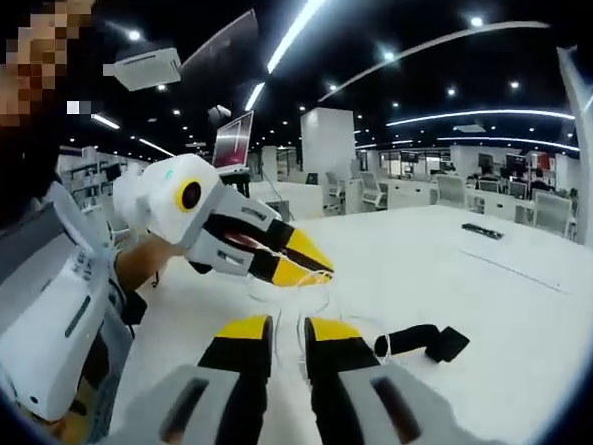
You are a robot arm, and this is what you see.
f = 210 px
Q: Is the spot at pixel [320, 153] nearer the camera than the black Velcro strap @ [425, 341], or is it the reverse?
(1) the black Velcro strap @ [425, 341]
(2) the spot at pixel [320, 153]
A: 1
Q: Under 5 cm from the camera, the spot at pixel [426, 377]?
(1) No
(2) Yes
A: 1
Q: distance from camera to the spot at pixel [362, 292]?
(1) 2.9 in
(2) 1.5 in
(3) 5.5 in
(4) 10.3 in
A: 4
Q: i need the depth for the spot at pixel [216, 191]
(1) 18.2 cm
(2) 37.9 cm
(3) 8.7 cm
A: 1
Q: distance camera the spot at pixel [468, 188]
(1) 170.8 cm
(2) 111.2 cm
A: 1
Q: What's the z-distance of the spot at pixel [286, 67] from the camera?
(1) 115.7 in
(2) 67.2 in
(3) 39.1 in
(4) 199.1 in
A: 1
